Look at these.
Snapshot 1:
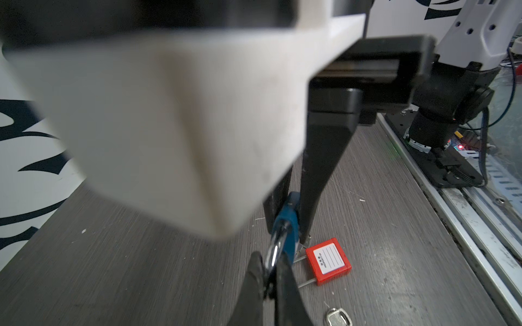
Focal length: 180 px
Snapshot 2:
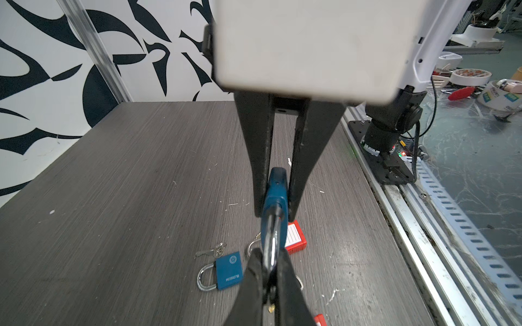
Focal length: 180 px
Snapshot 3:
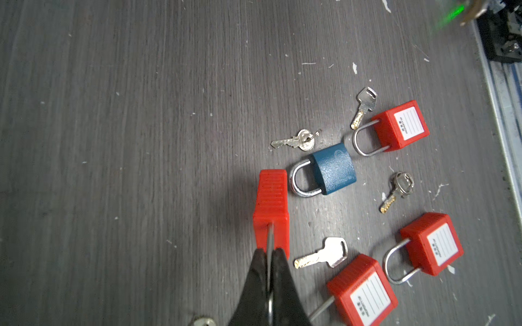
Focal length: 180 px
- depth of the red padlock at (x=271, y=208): 10.6 cm
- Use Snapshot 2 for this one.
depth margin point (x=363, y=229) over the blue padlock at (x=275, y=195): 19.5 cm
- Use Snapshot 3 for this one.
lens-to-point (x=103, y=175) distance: 13.4 cm
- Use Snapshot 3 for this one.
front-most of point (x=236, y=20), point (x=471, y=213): point (x=236, y=20)
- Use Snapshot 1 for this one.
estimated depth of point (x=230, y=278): 25.0 cm
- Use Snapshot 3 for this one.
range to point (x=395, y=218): 18.9 cm
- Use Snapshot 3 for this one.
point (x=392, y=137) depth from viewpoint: 18.5 cm
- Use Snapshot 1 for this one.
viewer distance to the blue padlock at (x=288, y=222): 10.0 cm
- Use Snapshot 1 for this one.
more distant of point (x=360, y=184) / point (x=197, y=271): point (x=360, y=184)
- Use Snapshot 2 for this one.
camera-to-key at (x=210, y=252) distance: 28.0 cm
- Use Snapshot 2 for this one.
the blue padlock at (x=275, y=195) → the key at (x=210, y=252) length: 22.8 cm
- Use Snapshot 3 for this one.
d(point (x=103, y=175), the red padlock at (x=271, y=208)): 12.7 cm
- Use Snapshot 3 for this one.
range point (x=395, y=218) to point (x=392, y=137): 7.8 cm
